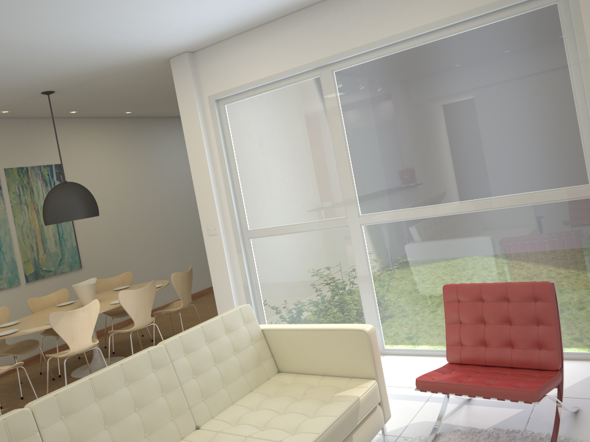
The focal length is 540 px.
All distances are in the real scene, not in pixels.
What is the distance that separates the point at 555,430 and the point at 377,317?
6.73ft

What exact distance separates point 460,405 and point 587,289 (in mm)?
1272

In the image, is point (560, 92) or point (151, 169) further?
point (151, 169)

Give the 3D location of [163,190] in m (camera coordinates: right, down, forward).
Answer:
(-2.22, -0.52, 9.16)

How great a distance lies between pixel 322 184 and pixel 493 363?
7.38ft

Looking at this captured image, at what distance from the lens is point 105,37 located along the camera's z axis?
15.1 ft

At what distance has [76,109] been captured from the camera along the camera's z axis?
735 cm

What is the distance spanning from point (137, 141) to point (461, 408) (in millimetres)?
6810

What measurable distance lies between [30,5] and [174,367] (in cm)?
262

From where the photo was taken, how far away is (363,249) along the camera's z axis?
4.89m

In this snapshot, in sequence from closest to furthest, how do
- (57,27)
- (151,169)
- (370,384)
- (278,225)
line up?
(370,384), (57,27), (278,225), (151,169)

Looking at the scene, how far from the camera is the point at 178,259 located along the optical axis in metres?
9.27

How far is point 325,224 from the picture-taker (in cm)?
507

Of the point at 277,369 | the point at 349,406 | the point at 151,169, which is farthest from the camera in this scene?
the point at 151,169

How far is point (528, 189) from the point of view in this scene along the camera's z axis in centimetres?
406

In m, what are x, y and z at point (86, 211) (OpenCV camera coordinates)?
(-2.32, -0.10, 6.05)

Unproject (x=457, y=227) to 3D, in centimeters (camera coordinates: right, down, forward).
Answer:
(131, 5, 440)

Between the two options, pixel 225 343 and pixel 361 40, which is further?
pixel 361 40

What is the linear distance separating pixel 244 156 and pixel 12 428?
355cm

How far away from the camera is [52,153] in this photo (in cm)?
755

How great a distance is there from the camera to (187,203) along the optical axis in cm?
959

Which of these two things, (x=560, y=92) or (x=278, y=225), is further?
(x=278, y=225)

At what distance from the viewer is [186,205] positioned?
9566 millimetres
